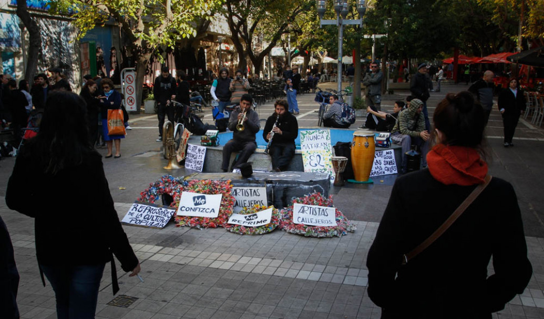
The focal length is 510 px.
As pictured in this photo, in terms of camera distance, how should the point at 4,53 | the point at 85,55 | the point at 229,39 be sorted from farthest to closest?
the point at 229,39 → the point at 85,55 → the point at 4,53

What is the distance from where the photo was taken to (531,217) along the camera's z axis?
704cm

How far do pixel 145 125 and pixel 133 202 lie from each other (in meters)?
10.2

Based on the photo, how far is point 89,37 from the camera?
914 inches

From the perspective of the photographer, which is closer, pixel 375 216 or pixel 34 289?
pixel 34 289

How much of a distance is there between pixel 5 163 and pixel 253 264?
8.07 meters

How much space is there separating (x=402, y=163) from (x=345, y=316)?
596cm

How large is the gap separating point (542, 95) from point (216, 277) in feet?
52.4

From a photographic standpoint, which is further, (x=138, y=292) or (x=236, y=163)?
(x=236, y=163)

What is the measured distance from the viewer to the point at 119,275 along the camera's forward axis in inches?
201

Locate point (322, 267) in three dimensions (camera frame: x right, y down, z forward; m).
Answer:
(0.53, 1.12, 5.24)

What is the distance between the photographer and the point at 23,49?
19312 mm

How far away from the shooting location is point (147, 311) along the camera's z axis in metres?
4.32

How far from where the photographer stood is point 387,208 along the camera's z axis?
215 centimetres

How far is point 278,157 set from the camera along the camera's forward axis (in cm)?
905

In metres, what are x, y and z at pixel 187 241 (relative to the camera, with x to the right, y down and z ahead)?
(-1.01, 0.99, 6.09)

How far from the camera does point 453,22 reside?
26.1m

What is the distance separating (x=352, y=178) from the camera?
362 inches

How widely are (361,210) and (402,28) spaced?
17272 mm

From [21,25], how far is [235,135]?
1377 cm

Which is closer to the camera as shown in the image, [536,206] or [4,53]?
[536,206]

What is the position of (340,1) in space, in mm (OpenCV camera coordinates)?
(2028, -4653, 14914)

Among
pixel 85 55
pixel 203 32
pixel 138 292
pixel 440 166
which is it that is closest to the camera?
pixel 440 166
